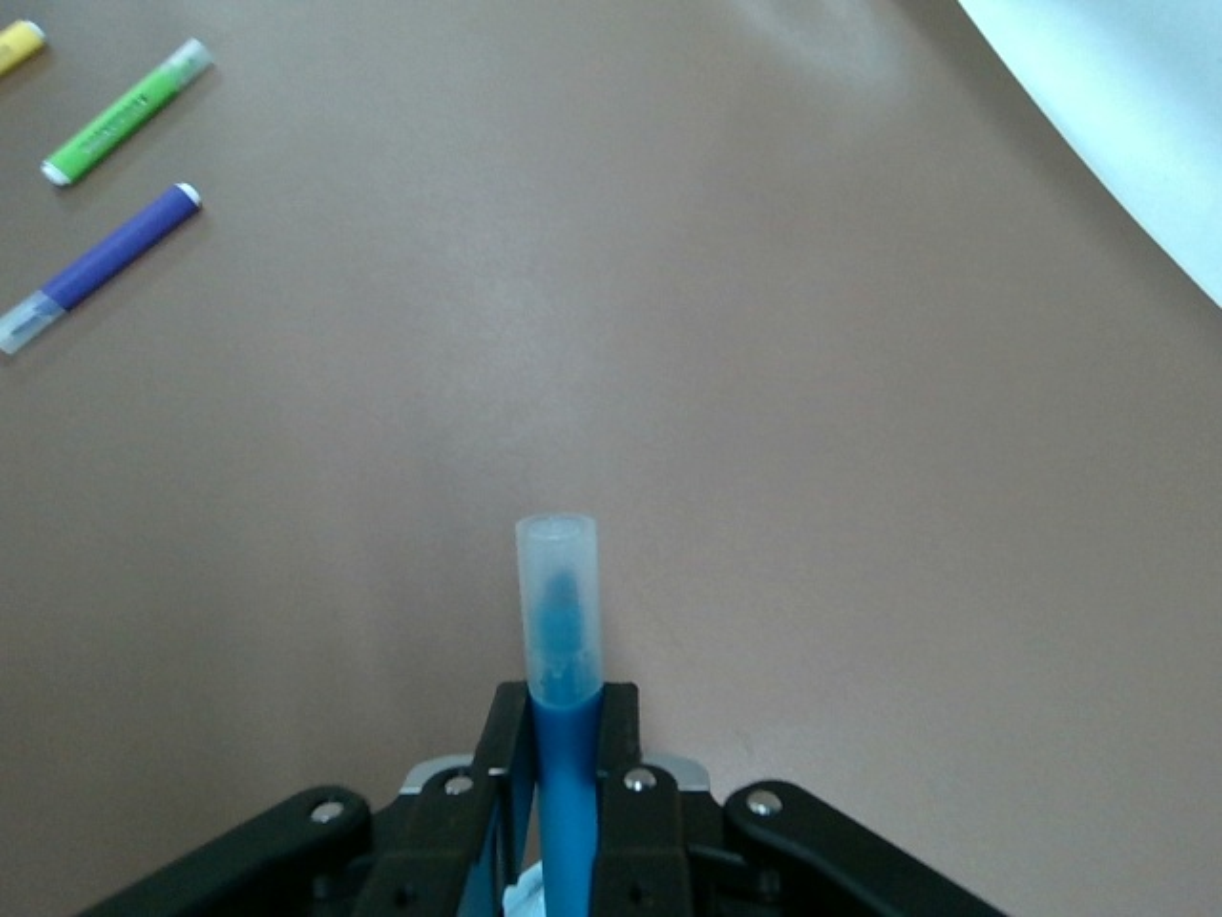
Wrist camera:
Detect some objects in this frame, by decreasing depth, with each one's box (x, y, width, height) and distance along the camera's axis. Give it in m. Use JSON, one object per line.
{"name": "green marker", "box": [42, 38, 170, 149], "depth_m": 0.462}
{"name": "purple marker", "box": [0, 183, 200, 172], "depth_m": 0.417}

